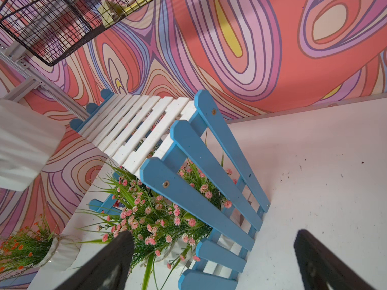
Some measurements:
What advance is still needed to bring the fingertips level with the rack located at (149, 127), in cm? 13.9 centimetres.
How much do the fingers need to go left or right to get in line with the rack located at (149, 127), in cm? 8.6 centimetres left to line up with the rack located at (149, 127).
